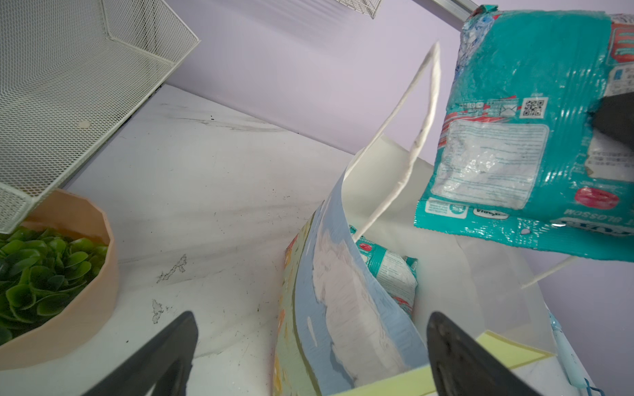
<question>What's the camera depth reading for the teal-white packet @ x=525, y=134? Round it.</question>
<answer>16 centimeters</answer>
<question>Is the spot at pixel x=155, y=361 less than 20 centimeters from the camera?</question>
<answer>yes</answer>
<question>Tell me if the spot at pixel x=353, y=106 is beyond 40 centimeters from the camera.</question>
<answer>yes</answer>
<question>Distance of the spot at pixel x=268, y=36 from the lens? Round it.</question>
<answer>51 centimeters</answer>
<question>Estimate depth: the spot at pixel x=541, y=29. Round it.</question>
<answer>15 centimeters</answer>
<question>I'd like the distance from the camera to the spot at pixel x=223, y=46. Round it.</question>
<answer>52 centimeters</answer>
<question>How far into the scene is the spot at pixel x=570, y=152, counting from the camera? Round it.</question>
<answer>14 centimeters</answer>
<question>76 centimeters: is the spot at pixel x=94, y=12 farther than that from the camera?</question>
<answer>no</answer>
